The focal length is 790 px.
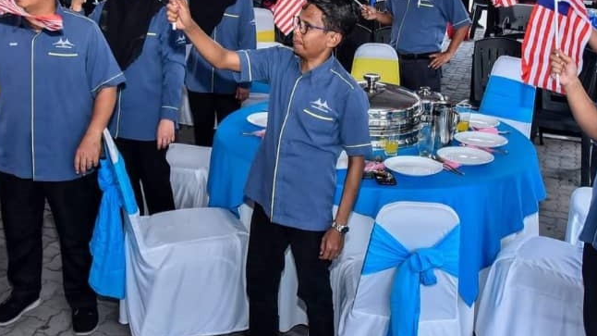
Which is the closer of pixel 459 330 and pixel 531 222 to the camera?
pixel 459 330

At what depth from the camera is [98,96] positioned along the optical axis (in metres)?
3.81

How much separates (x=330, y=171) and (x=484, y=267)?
1093 mm

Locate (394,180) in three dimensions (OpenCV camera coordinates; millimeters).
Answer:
(464, 58, 3823)

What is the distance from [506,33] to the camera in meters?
8.79

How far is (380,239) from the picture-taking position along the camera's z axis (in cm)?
329

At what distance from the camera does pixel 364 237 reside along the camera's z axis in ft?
12.3

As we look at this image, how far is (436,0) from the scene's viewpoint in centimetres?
615

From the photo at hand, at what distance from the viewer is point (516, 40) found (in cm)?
701

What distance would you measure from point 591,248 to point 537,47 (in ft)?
3.04

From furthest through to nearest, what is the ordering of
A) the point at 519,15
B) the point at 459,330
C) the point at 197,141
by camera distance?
1. the point at 519,15
2. the point at 197,141
3. the point at 459,330

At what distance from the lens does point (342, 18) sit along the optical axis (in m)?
3.13

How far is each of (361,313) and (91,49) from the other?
178 centimetres

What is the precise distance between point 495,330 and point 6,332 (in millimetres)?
2514

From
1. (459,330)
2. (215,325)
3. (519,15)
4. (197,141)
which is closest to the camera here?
(459,330)

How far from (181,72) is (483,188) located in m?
1.82

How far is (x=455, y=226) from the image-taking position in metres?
3.29

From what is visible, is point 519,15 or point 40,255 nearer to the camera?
point 40,255

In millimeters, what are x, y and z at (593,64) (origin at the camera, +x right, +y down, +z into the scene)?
(2465, -865, 6601)

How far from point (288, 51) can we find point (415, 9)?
120 inches

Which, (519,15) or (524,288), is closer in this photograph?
(524,288)

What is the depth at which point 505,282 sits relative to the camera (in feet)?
12.2

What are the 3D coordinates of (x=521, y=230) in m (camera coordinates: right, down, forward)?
(1.16, 0.32, 4.12)
